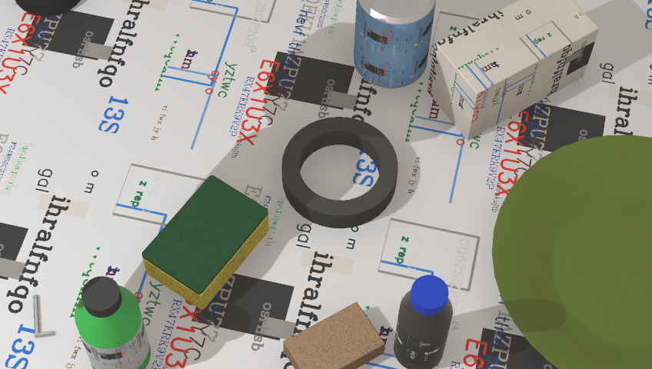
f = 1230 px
Operator: Give me the range from the camera to the box seen at (510,61). Answer in a sentence.
Robot: By my estimate, the box seen at (510,61) is 44.9 inches from the camera.
Operator: Report the depth value at the bottle seen at (423,324). Answer in a sentence.
Robot: The camera sees the bottle seen at (423,324) at a depth of 39.0 inches.
Operator: What's the distance to the sponge seen at (206,241) from the camera position? Answer in a sentence.
Robot: The camera sees the sponge seen at (206,241) at a depth of 42.7 inches.
Operator: Give me the range from the camera to the point at (509,66). Answer in a sentence.
Robot: The point at (509,66) appears at a camera distance of 44.8 inches.
Operator: How far is the point at (501,262) from where the picture was taken? Answer in a sentence.
Robot: From the lens, the point at (501,262) is about 43.2 inches away.
